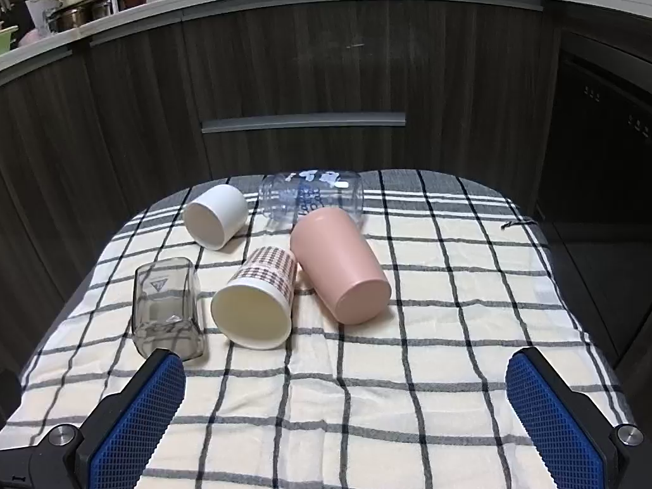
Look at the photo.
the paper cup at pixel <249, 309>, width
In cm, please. 6.7 cm
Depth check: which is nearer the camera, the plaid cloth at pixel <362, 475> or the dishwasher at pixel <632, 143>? the plaid cloth
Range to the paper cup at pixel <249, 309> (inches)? 12.9 in
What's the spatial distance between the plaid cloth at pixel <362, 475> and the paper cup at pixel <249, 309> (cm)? 16.8 cm
